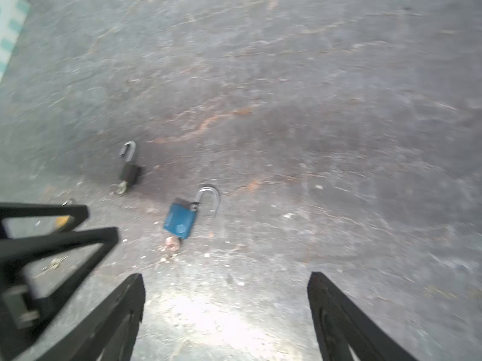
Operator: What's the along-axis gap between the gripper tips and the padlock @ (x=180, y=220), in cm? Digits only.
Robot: 15.2
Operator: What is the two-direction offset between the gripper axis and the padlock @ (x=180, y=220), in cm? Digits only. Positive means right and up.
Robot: -5.8, -8.6
